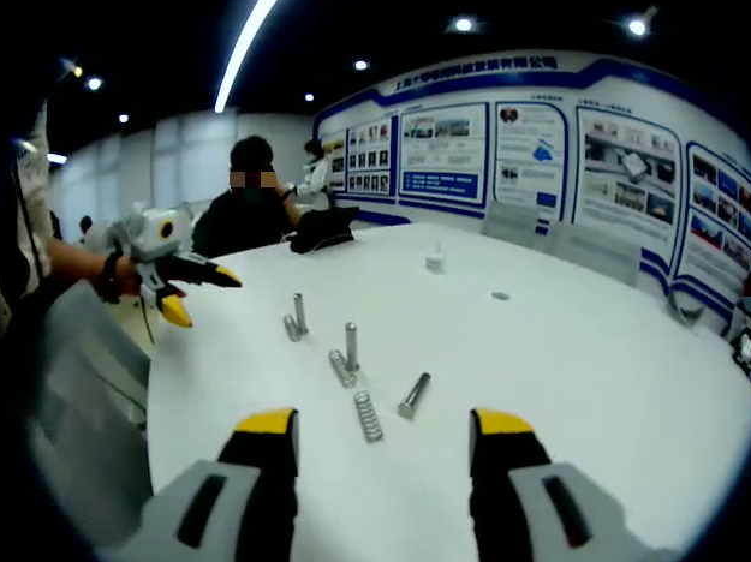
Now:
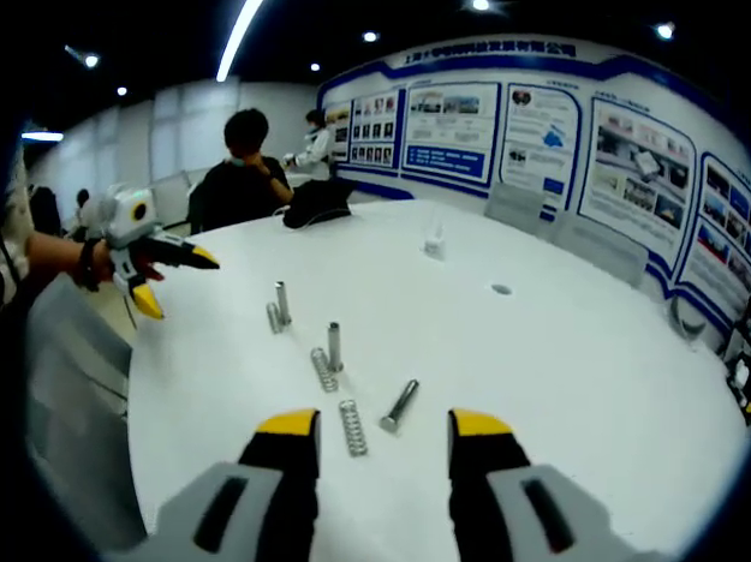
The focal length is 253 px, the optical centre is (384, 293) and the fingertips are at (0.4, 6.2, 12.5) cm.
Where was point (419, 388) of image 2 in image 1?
[431, 380]
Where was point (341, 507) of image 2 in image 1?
[357, 492]
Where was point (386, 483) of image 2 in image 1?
[403, 465]
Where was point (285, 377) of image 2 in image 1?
[305, 377]
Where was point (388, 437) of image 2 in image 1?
[404, 423]
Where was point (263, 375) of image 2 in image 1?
[284, 376]
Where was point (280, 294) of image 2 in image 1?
[297, 306]
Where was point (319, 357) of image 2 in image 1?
[336, 358]
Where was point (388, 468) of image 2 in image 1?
[403, 453]
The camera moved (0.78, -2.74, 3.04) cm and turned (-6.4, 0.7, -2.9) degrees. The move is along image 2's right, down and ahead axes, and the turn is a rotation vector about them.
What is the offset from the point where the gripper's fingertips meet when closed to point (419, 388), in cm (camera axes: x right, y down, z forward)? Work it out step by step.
Match in image 1: (431, 380)
Lens distortion: small
With the camera's turn undone = (431, 380) rotated by (6.4, -0.7, 2.9) degrees = (423, 351)
Shift in y = 351 - 388 = -37 px
Pixels from centre = 351 - 293 = 58 px
Depth = (focal length * move down - pixels from centre * move ahead) / shift = (253 * (-2.74) - 58 * 3.04) / (-37) = (-693.22 - 176.32) / (-37) = -869.54 / (-37) = 23.5 cm
Right of the camera ≈ 3.4 cm
Down from the camera ≈ 9.4 cm
Offset = (right, down, depth) - fingertips = (3.4, 9.4, 23.5) - (0.4, 6.2, 12.5) = (3.0, 3.2, 11.0) cm
Would closing now pinch that exact spot? no
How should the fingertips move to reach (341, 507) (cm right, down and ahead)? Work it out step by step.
Match in image 1: (357, 492)
Lens distortion: too large to triangulate
Depth ≈ 13.3 cm
Right of the camera ≈ -3.1 cm
Down from the camera ≈ 15.5 cm
Offset = (right, down, depth) - fingertips = (-3.1, 15.5, 13.3) - (0.4, 6.2, 12.5) = (-3.5, 9.3, 0.8) cm
Would closing now pinch that exact spot? no
